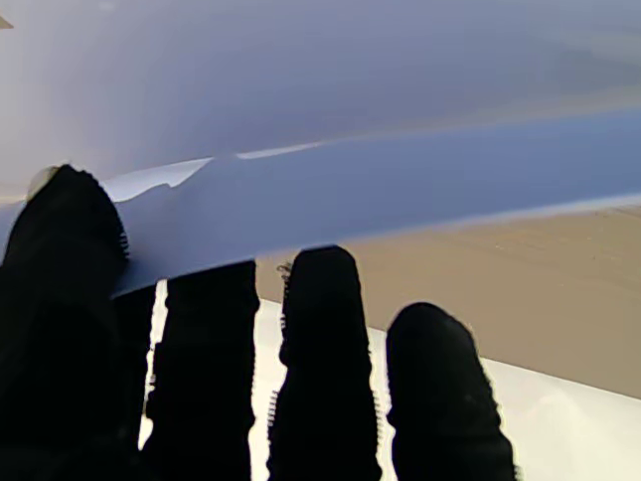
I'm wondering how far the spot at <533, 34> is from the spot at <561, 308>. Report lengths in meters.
0.24
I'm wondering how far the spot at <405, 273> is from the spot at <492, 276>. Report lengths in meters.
0.05
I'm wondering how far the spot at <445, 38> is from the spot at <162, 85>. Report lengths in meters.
0.13
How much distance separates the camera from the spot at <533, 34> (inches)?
9
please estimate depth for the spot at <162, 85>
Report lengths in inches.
10
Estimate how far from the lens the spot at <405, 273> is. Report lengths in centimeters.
41
